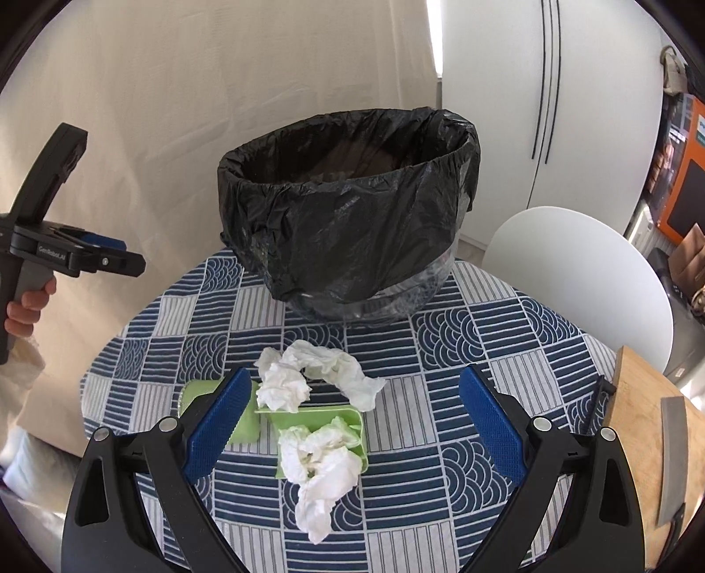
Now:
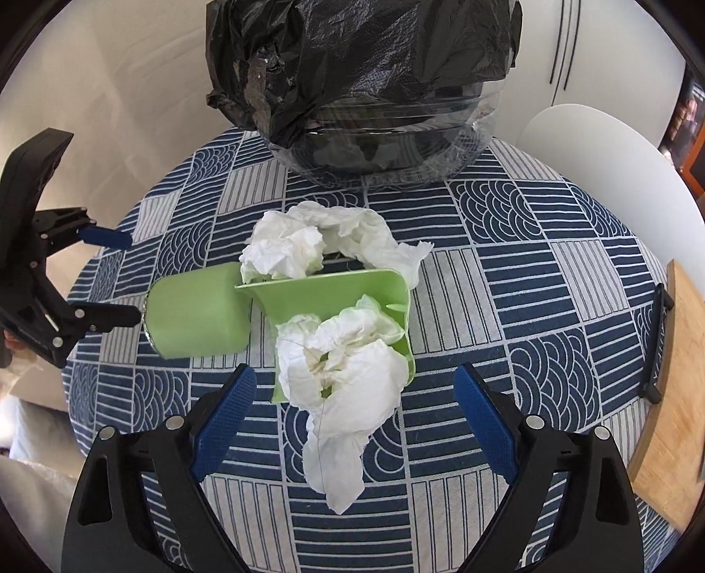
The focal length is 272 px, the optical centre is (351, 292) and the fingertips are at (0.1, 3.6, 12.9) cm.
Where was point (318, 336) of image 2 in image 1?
[306, 443]
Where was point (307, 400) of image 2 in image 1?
[298, 479]
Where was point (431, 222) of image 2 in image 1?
[392, 354]
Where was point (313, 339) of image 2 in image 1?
[303, 445]
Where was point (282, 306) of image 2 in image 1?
[283, 419]
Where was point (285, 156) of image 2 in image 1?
[283, 302]
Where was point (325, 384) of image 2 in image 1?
[310, 470]
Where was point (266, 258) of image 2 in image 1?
[275, 402]
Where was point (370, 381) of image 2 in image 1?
[337, 470]
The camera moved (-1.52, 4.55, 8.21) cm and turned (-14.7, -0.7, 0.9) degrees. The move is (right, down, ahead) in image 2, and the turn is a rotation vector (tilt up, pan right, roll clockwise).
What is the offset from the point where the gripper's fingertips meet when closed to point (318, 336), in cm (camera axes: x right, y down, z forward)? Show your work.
Match in image 1: (306, 443)
Lens distortion: too large to triangulate
Depth ~ 12.6 cm
Right of the camera = (x - centre x) * depth / focal length = (318 - 351) * 12.6 / 272 = -1.5 cm
Down from the camera = (y - centre y) * depth / focal length = (336 - 292) * 12.6 / 272 = 2.0 cm
Offset = (right, down, depth) - fingertips = (-1.5, 2.0, 12.6) - (0.1, 3.6, 12.9) = (-1.6, -1.6, -0.3) cm
Between the fingers? maybe
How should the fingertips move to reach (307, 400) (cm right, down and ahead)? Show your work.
Match in image 1: (298, 479)
Lens distortion: too large to triangulate
Depth ~ 12.0 cm
Right of the camera ~ -2.0 cm
Down from the camera ~ 5.1 cm
Offset = (right, down, depth) - fingertips = (-2.0, 5.1, 12.0) - (0.1, 3.6, 12.9) = (-2.1, 1.5, -0.9) cm
Between the fingers? maybe
